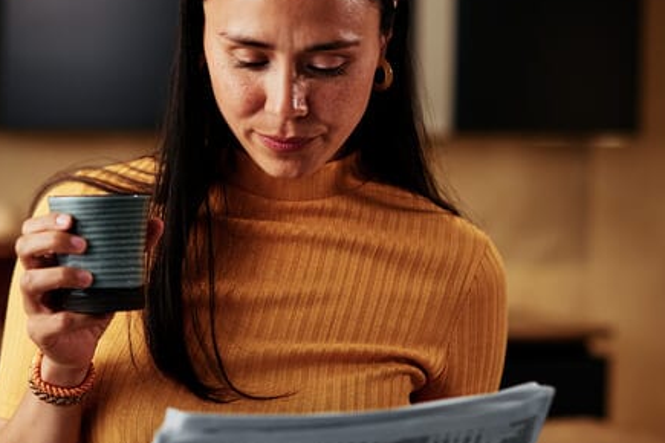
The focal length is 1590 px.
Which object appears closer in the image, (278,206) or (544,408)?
(544,408)

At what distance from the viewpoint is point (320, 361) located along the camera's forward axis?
1528 mm

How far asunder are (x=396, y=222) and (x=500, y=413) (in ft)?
1.20

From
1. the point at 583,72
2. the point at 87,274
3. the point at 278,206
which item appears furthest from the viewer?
the point at 583,72

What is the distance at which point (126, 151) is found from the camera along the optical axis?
449 centimetres

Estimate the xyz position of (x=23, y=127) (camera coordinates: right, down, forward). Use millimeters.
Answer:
(-767, -234, 3929)

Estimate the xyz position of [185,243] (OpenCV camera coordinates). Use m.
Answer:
(-0.14, 0.02, 1.53)

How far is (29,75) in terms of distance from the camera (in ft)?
12.9

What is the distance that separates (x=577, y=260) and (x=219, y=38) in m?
3.79

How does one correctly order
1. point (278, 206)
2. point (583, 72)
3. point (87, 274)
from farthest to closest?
point (583, 72) → point (278, 206) → point (87, 274)

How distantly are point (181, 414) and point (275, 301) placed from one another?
36 cm

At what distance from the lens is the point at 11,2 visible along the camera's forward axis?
3.88 m

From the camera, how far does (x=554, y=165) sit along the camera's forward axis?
200 inches

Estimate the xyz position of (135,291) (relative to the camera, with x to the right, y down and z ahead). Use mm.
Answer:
(-167, 59, 1341)

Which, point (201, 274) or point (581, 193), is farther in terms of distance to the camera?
point (581, 193)

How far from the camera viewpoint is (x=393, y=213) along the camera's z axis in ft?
5.39

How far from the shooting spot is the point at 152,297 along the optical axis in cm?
150

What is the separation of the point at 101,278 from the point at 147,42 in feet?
9.12

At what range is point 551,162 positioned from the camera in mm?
5075

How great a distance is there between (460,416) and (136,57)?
288cm

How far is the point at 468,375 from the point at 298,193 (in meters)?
0.25

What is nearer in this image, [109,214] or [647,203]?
[109,214]

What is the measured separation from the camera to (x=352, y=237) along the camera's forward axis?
160 centimetres
